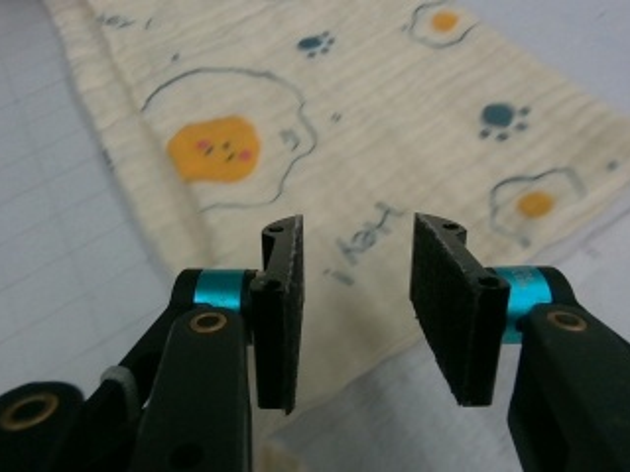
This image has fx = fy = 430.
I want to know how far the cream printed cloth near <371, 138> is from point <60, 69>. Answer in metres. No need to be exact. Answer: 0.16 m
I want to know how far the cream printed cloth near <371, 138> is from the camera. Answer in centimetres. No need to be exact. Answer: 16 cm
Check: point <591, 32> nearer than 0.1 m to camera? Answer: No
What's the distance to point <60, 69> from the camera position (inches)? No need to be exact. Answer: 8 in
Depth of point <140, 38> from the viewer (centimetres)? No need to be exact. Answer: 21 cm
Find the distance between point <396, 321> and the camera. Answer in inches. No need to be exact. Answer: 5 in
